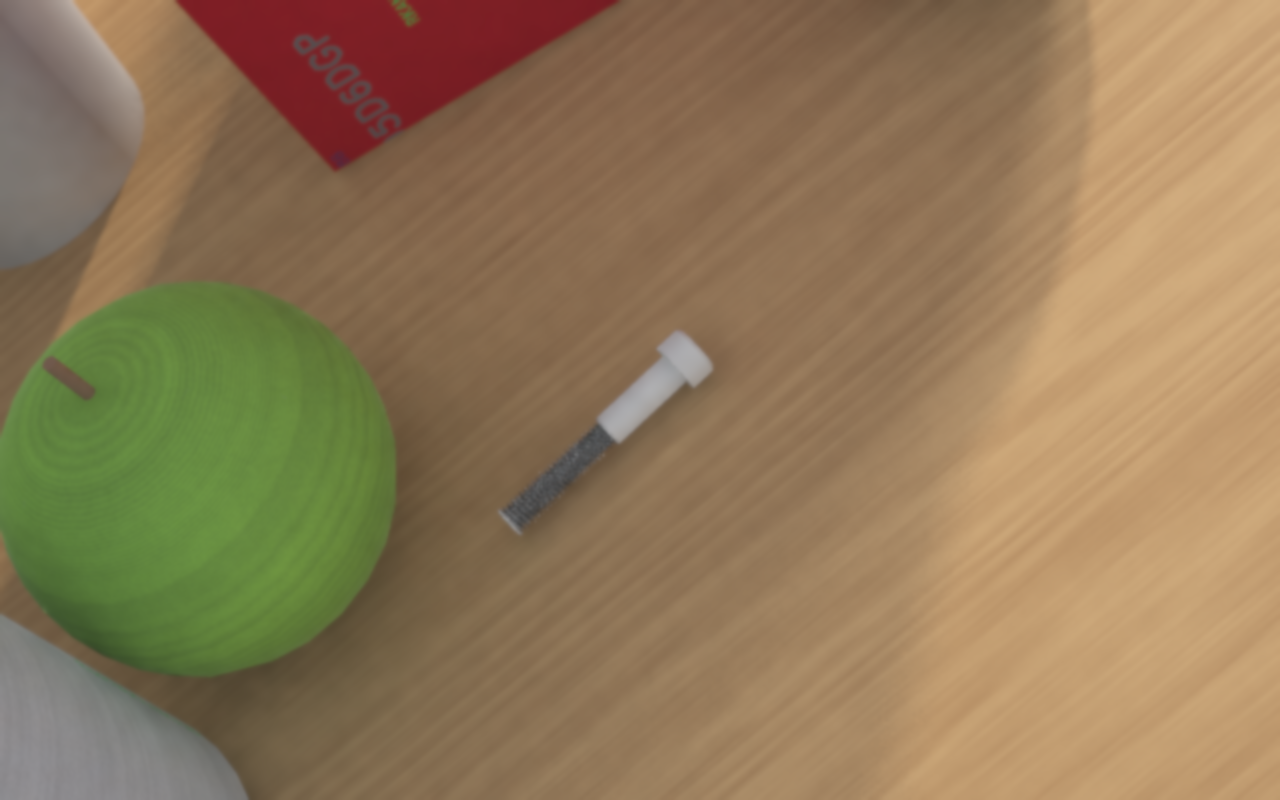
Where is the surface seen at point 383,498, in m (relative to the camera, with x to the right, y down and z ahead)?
(-0.043, 0.016, 0.346)

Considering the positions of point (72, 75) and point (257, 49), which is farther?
point (72, 75)

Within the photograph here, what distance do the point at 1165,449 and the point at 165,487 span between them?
0.504ft

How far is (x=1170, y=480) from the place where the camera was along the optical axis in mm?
315

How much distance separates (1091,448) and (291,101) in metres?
0.171

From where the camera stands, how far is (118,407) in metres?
0.326

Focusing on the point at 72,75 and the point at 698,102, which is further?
the point at 72,75

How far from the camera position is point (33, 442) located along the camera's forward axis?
331mm

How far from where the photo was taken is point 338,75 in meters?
0.400

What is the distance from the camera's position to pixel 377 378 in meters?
0.390

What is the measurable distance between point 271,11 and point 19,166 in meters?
0.073

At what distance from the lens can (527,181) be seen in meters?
0.398

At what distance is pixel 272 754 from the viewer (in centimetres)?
35.9

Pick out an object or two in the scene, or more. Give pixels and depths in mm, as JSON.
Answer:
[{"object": "bolt", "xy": [614, 425], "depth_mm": 354}]

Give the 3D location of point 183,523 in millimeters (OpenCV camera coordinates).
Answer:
(-71, 19, 321)

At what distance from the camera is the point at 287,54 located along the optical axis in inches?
15.45

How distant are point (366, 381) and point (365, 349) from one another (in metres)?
0.045

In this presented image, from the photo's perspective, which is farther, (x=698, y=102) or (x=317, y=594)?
(x=698, y=102)
